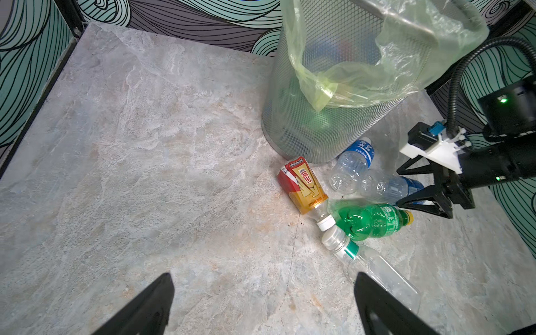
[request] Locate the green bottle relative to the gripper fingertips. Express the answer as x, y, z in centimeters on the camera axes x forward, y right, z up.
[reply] 24.9, 20.3, -3.3
